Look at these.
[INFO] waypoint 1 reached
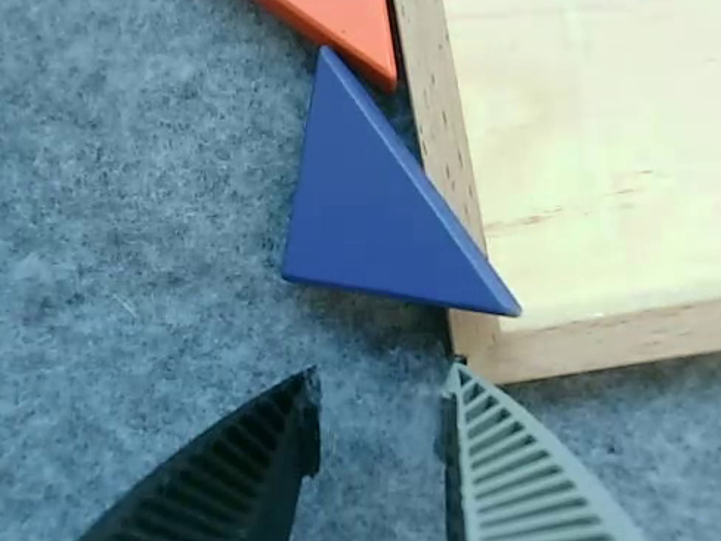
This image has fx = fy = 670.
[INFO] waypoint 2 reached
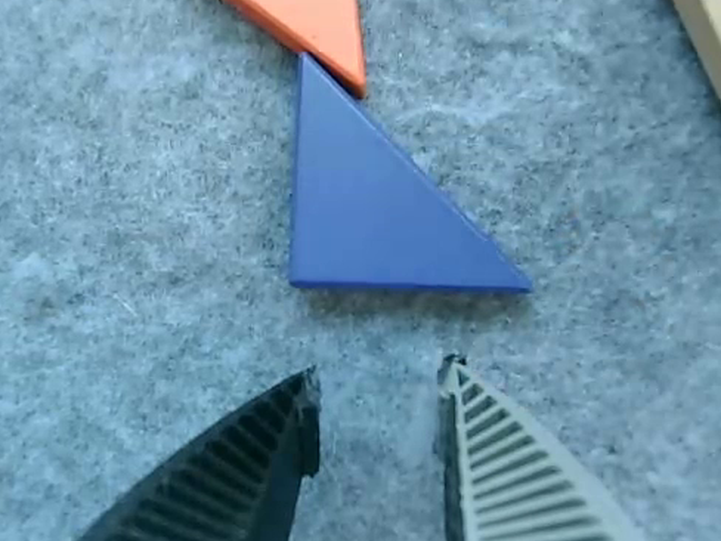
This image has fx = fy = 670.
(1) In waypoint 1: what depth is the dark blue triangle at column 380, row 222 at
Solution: I'd estimate 12.1 cm.
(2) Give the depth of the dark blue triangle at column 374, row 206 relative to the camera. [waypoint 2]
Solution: It's about 12.4 cm away.
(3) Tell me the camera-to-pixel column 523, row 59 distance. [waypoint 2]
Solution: Around 14.0 cm.
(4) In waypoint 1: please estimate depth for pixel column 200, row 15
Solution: About 14.7 cm from the camera.
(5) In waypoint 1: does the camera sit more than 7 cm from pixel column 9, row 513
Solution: yes
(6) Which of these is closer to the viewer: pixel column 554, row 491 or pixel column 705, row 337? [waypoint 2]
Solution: That's pixel column 554, row 491.
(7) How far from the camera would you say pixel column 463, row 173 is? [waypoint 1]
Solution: 13.7 cm from the camera.
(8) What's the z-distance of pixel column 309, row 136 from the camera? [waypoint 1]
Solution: 12.9 cm from the camera.
